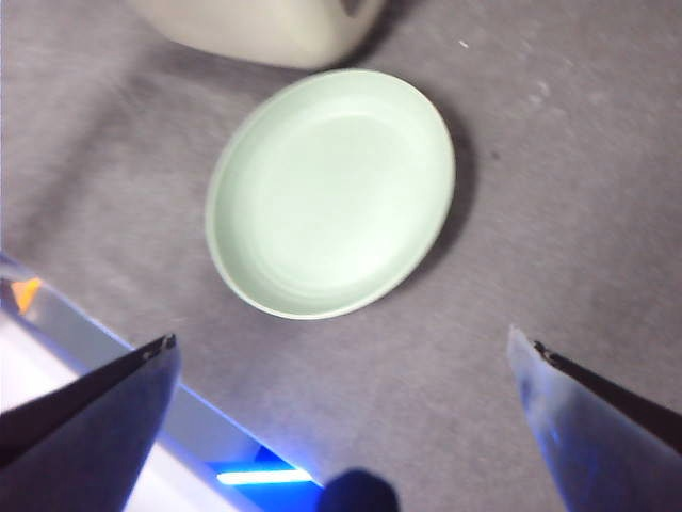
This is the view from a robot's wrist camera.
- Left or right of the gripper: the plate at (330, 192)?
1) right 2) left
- 2) left
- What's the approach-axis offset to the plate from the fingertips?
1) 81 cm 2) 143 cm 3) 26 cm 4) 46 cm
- 3) 26 cm
